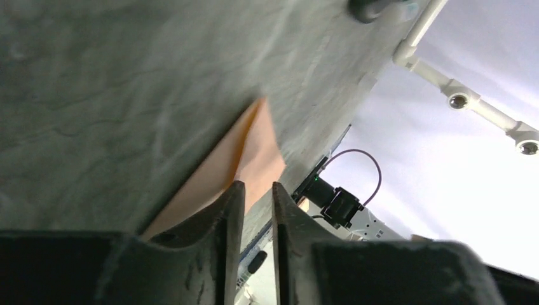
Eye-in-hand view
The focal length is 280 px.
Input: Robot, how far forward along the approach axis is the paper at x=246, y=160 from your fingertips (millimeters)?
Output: That'd be 11 mm.
